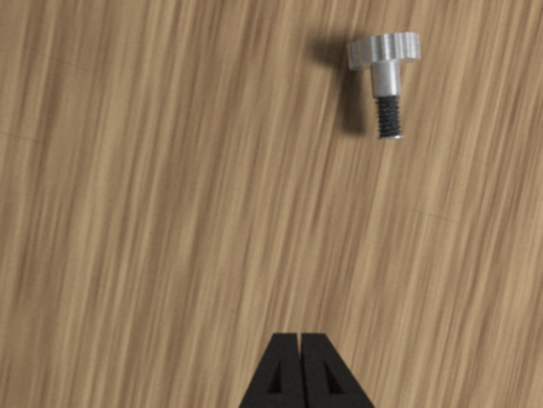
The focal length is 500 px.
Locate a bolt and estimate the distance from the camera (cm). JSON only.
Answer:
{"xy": [385, 73], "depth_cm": 20.0}

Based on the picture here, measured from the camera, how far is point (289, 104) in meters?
0.211

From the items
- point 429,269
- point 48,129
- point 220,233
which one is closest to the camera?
point 48,129

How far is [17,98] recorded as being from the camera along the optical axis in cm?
18.4

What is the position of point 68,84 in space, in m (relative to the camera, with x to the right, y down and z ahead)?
(-0.077, -0.045, 0.188)

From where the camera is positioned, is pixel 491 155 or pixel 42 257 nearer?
pixel 42 257

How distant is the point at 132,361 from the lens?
204 millimetres

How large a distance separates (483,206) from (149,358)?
16.9 centimetres

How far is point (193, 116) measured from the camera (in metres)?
0.201

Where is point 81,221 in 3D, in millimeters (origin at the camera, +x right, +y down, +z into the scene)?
(-74, 7, 194)

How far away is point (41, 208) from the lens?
0.622 feet

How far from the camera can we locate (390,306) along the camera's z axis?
0.765 ft

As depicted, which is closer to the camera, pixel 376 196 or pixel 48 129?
pixel 48 129

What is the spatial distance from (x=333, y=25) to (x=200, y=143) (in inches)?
2.99

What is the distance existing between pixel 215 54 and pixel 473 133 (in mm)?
126

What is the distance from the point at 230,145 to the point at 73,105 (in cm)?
6.2

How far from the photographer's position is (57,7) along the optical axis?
184 mm

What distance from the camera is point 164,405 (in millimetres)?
210
